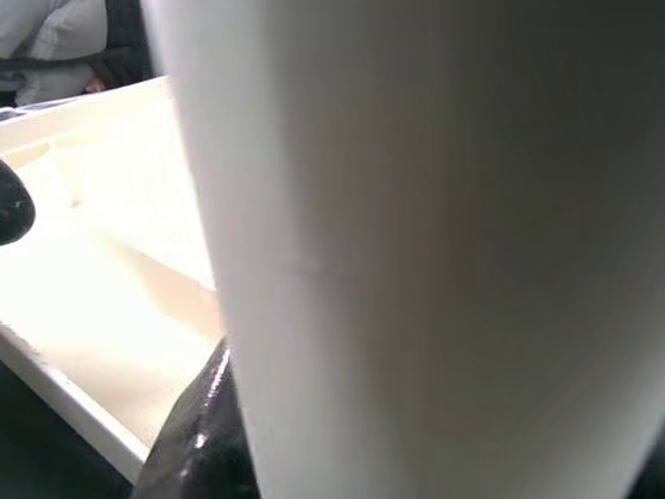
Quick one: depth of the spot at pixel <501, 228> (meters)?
About 0.044 meters.
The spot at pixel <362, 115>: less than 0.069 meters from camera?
Yes.
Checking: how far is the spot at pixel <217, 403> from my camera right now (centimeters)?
About 6.5 centimeters.
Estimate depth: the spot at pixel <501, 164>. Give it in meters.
About 0.041 meters.
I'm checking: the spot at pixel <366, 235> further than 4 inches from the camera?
No.
